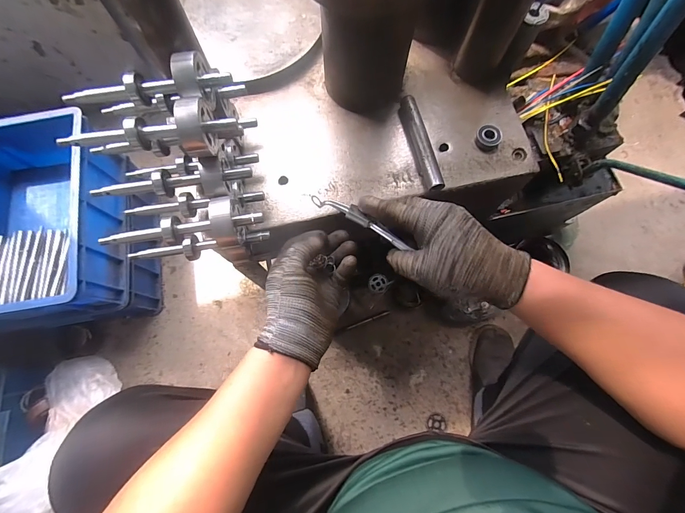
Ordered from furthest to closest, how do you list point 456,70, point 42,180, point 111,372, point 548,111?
point 42,180, point 111,372, point 548,111, point 456,70

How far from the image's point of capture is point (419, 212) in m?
0.309

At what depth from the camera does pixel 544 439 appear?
38.4cm

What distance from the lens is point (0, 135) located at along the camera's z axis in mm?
694

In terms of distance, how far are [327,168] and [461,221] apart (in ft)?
0.678

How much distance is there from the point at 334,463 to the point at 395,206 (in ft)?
1.098

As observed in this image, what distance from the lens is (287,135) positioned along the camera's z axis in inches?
17.88

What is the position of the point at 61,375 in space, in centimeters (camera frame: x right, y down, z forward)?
(-59.4, 25.1, 67.8)

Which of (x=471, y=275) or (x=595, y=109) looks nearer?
(x=471, y=275)

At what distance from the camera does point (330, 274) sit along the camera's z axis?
386mm

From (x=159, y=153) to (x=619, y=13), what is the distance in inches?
23.97

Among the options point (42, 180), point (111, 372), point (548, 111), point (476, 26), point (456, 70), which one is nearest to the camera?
point (476, 26)

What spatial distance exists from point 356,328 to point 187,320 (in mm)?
432

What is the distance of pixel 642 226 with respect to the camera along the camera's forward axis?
2.888 ft

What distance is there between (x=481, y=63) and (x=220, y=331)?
786 mm

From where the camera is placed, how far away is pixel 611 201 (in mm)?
893

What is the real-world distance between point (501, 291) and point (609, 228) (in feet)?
2.630

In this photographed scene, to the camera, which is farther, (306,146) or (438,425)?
(438,425)

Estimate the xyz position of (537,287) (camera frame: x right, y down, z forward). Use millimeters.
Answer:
(173, 27, 285)

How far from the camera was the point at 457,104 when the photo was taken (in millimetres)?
466

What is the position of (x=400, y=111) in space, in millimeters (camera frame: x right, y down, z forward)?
(82, -207, 454)

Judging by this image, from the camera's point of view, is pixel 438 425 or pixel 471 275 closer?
pixel 471 275

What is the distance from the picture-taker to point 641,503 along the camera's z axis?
0.331 meters
